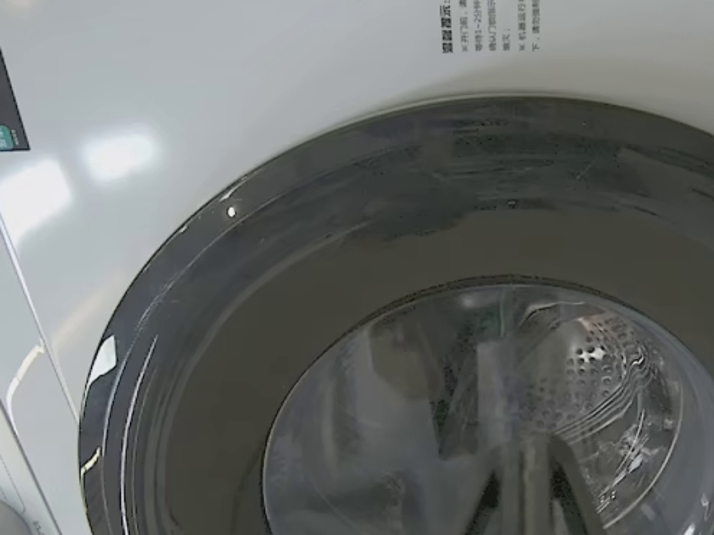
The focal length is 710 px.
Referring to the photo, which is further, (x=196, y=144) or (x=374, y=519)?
(x=374, y=519)

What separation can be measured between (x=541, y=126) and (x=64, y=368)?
0.944ft

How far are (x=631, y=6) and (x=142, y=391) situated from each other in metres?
0.298

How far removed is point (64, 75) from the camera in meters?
0.364

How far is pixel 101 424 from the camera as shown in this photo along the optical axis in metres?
0.394

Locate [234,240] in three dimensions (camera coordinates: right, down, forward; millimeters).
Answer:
(-54, -11, 348)

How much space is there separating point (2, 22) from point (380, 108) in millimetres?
170

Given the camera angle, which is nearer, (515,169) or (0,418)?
(515,169)

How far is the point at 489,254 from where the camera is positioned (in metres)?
0.331

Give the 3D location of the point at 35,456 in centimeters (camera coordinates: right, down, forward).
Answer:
(-18.6, 11.3, 45.7)

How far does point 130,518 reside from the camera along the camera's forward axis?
0.413 meters

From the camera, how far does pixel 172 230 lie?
1.245 ft

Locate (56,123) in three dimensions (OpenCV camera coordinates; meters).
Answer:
(-0.136, -0.065, 0.373)

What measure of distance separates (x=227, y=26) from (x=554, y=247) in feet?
0.571

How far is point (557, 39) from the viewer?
313mm

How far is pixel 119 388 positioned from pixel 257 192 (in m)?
0.131

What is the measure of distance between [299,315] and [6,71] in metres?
0.170

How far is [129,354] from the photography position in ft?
1.248

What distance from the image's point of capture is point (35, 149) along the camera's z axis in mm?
380

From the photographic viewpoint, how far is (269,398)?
39.1cm

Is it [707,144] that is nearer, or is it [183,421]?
[707,144]
